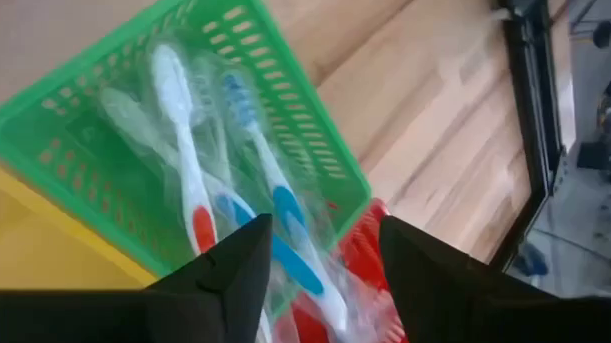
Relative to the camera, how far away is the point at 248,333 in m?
0.076

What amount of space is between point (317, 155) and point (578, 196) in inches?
167.97

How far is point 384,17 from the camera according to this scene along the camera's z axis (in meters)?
0.265

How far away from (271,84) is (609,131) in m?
4.735

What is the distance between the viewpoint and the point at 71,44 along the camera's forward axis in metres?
0.150

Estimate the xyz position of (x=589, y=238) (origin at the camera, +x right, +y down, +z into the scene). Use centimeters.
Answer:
(339.9, 80.2, 387.8)

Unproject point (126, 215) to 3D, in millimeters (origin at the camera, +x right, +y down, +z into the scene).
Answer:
(-95, 23, 170)

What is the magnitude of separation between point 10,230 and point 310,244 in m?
0.142

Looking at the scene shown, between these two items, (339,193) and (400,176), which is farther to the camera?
(400,176)

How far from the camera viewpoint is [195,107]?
143mm

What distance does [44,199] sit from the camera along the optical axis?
0.109 metres

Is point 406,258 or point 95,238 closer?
point 406,258

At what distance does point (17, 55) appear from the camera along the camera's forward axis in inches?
5.51

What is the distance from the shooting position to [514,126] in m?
0.443

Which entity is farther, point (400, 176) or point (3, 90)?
point (400, 176)

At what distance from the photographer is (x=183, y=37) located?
172 millimetres

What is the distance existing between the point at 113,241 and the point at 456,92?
0.341 m
